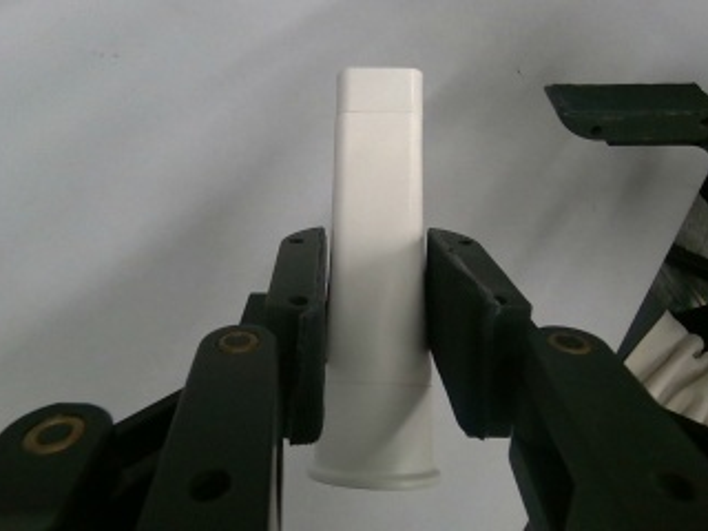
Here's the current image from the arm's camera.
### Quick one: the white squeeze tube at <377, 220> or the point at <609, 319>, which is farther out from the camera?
The point at <609, 319>

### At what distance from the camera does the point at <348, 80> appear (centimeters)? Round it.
11cm

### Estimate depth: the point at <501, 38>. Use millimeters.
223mm

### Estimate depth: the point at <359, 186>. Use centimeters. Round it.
10cm

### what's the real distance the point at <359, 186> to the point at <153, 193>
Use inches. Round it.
3in

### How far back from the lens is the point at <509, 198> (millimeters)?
208mm

